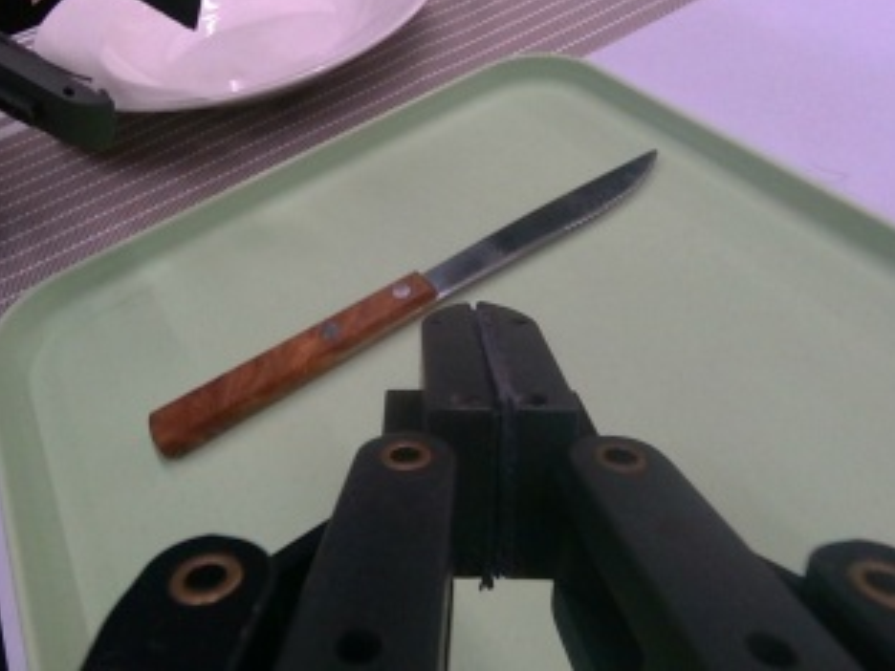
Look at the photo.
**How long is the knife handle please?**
About 9.6 centimeters

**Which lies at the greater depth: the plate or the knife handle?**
The plate

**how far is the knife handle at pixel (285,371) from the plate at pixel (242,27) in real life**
About 25.1 centimeters

